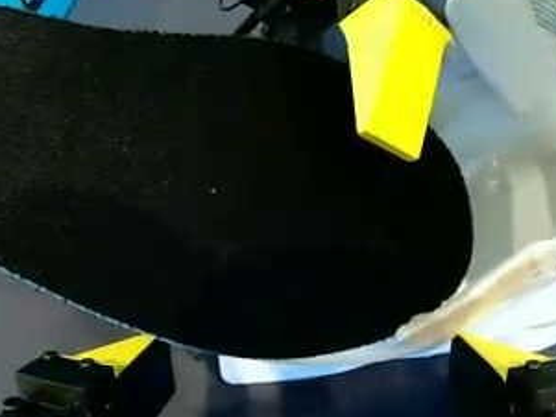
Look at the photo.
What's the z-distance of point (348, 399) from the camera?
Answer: ~17.4 centimetres.
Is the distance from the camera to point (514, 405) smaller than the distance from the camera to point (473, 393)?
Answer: Yes.
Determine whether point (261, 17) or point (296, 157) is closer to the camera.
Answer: Point (296, 157).
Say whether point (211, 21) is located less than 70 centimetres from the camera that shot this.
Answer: Yes.
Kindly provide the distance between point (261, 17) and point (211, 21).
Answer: ~19.4 centimetres.
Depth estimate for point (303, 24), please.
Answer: ~14.1 centimetres.
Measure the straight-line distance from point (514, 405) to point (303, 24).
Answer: ~14.4 centimetres.
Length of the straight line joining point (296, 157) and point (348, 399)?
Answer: ~14.1 centimetres.
